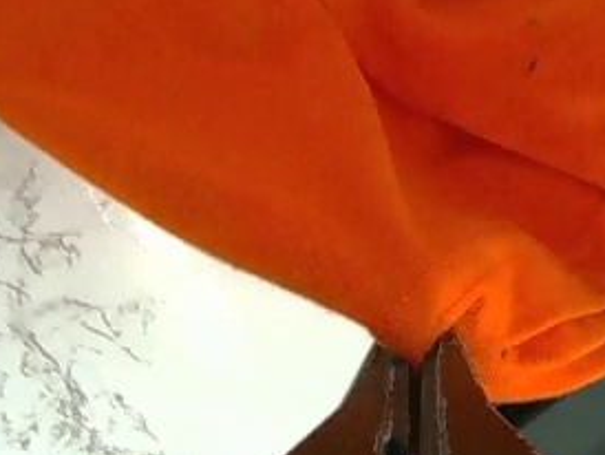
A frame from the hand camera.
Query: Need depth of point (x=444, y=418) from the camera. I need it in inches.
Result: 3.9 inches.
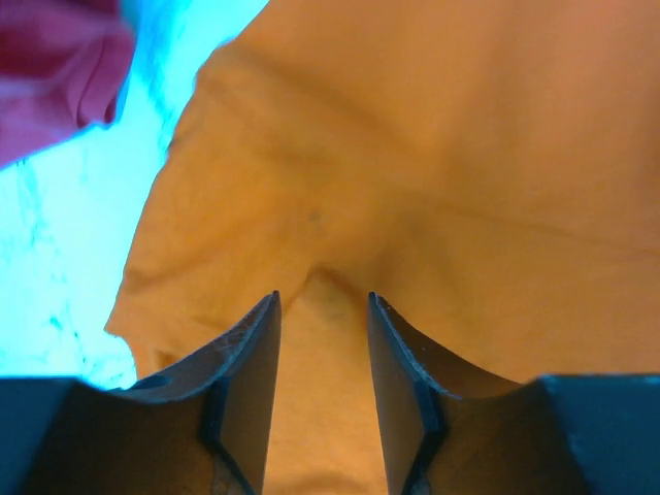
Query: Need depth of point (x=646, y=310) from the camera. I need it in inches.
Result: 5.1 inches.
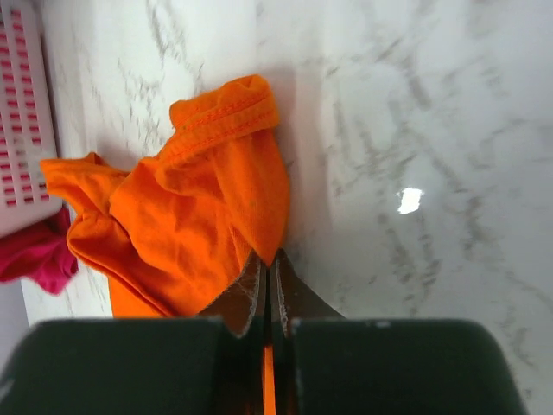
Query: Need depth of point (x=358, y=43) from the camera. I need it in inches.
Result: 4.4 inches.
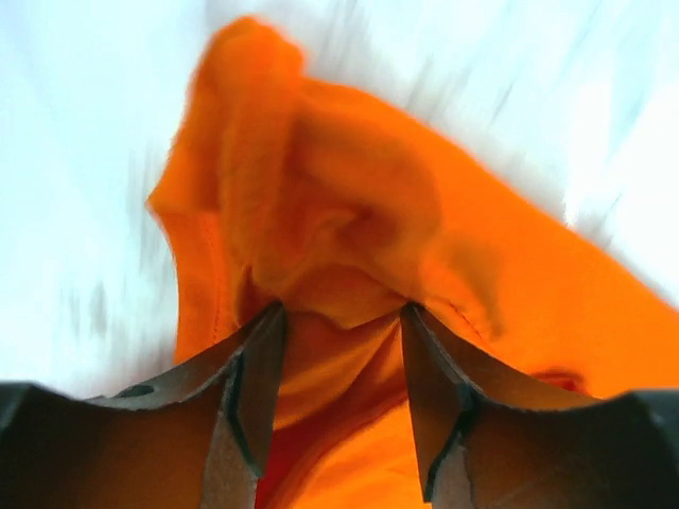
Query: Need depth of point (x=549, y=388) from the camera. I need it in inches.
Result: 2.8 inches.
